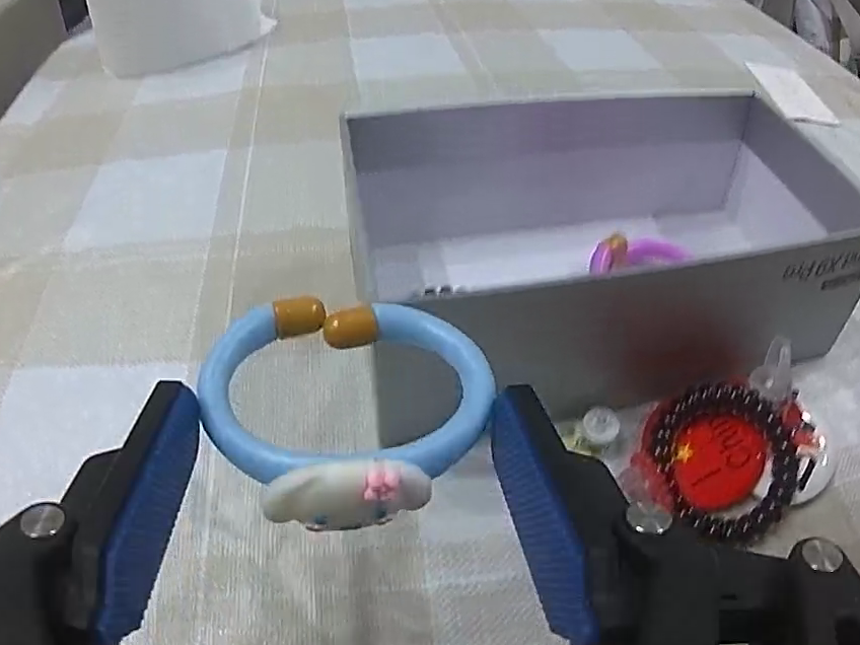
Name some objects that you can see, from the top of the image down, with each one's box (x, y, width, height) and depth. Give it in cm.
1. purple bracelet: [589, 233, 101, 43], 22.2 cm
2. black beaded bracelet: [650, 383, 148, 162], 16.5 cm

